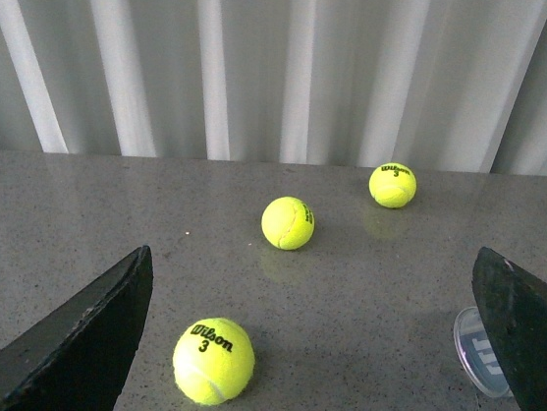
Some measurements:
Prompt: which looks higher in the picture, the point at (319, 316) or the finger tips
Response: The finger tips.

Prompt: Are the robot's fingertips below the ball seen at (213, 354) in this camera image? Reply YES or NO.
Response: NO.

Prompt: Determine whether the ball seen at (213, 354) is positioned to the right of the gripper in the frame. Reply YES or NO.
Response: NO.

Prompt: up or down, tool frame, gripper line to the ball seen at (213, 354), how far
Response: 0.205 m down.

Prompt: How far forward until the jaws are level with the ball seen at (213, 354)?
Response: ~0.123 m.

